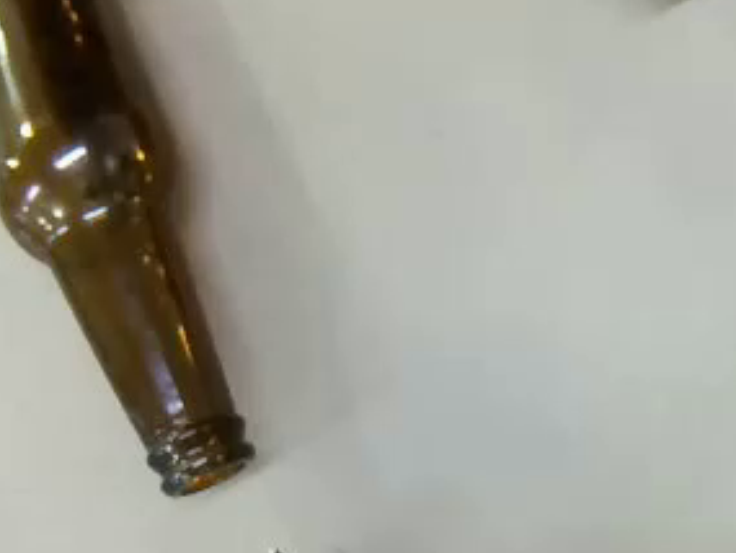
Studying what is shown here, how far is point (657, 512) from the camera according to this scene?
8.91 inches

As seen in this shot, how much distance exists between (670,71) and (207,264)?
0.143 metres

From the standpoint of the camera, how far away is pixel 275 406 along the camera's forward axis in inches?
10.24

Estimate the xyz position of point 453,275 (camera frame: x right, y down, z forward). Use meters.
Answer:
(0.023, 0.000, 0.253)

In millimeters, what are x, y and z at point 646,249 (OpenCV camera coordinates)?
(73, -8, 239)

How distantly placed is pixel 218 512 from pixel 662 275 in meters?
0.140

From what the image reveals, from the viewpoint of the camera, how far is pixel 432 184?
25.9 centimetres

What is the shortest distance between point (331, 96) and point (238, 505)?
120 mm

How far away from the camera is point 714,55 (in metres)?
0.244

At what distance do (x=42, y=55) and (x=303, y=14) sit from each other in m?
0.080

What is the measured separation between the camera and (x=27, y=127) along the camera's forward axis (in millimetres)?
244

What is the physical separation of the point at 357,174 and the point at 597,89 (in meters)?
0.071

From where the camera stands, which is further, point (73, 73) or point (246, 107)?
point (246, 107)

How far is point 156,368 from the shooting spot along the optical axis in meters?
0.240

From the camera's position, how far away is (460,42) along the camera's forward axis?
26.4cm

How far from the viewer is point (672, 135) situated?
24.3 cm

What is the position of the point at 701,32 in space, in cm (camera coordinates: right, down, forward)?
(9.1, -7.0, 24.6)

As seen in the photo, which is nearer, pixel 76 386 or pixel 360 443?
pixel 360 443

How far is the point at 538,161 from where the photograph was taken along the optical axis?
25.2 cm

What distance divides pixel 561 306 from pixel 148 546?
0.452 feet
